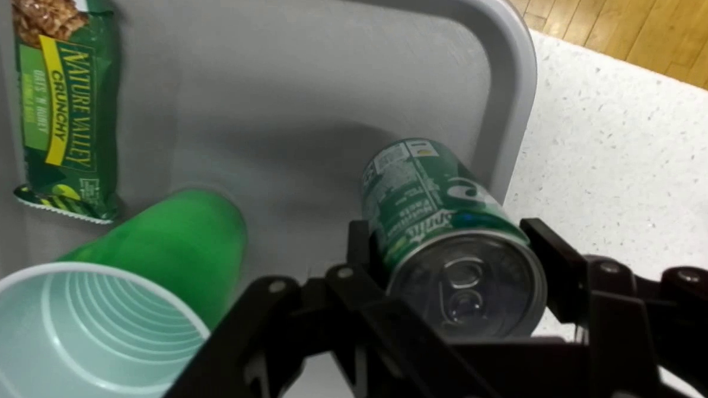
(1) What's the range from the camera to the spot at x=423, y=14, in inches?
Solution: 9.0 in.
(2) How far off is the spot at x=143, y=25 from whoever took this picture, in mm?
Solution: 231 mm.
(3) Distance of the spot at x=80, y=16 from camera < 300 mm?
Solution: Yes.
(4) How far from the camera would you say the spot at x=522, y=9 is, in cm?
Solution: 101.7 cm.
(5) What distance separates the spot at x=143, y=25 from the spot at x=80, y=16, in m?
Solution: 0.030 m.
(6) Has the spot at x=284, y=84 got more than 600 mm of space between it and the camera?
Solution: No.
